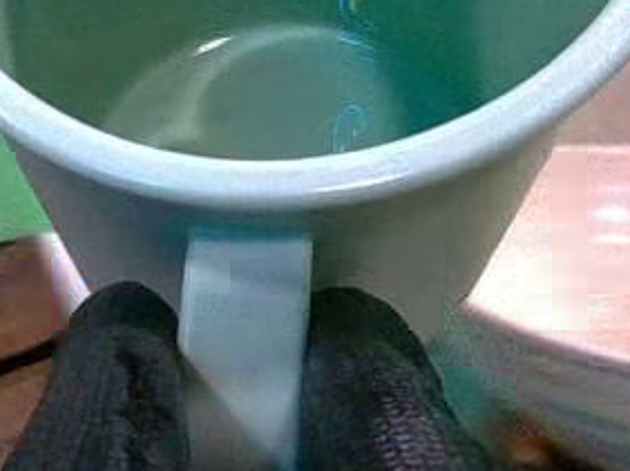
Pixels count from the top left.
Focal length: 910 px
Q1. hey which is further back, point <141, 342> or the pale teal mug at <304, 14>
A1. The pale teal mug at <304, 14>, it's more distant.

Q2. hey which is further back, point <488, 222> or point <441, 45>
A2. Point <441, 45>, it's more distant.

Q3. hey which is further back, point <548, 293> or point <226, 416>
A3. Point <548, 293>, it's more distant.

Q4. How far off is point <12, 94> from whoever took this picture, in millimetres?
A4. It's about 77 millimetres away.

